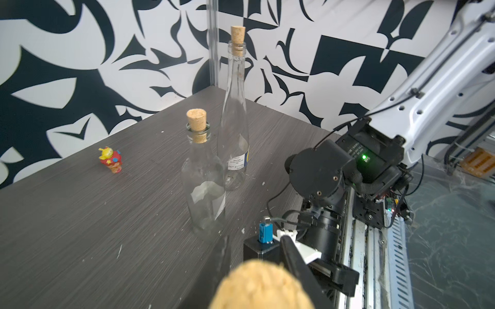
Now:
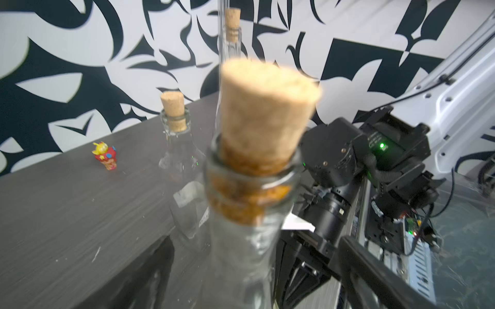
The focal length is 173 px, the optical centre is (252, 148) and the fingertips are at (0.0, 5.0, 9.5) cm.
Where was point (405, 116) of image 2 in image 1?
[383, 127]
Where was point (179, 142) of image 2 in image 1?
[199, 151]
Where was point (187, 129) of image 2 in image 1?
[207, 141]
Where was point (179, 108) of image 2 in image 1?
[203, 124]
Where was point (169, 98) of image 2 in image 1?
[195, 116]
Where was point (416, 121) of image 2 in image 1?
[393, 133]
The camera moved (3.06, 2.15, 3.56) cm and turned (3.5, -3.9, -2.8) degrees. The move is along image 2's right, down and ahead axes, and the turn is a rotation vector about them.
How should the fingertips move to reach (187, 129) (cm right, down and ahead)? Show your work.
Same point in image 1: (207, 141)
Lens distortion: small
Without the rotation = (207, 141) rotated by (-3.5, 3.9, 2.8) degrees = (220, 150)
Shift in x = 220 - 187 = 33 px
Pixels from centre = 220 - 252 = -32 px
Depth = (focal length * move right - pixels from centre * move ahead) / shift = (173 * 3.06 - (-32) * 3.56) / 33 = (529.38 - (-113.92)) / 33 = 643.3 / 33 = 19.5 cm
Right of the camera = (x - centre x) * depth / focal length = (187 - 252) * 19.5 / 173 = -7.3 cm
Down from the camera = (y - centre y) * depth / focal length = (129 - 148) * 19.5 / 173 = -2.1 cm
Offset = (right, down, depth) - fingertips = (-7.3, -2.1, 19.5) - (0.0, 5.0, 9.5) = (-7.3, -7.1, 10.0) cm
Between the fingers? no
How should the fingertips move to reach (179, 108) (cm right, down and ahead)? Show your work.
Same point in image 1: (203, 124)
Lens distortion: small
Without the rotation = (203, 124) rotated by (-3.5, 3.9, 2.8) degrees = (217, 133)
Shift in x = 217 - 179 = 38 px
Pixels from centre = 217 - 252 = -35 px
Depth = (focal length * move right - pixels from centre * move ahead) / shift = (173 * 3.06 - (-35) * 3.56) / 38 = (529.38 - (-124.6)) / 38 = 653.98 / 38 = 17.2 cm
Right of the camera: about -7.2 cm
Down from the camera: about -3.7 cm
Offset = (right, down, depth) - fingertips = (-7.2, -3.7, 17.2) - (0.0, 5.0, 9.5) = (-7.2, -8.7, 7.7) cm
Between the fingers? no
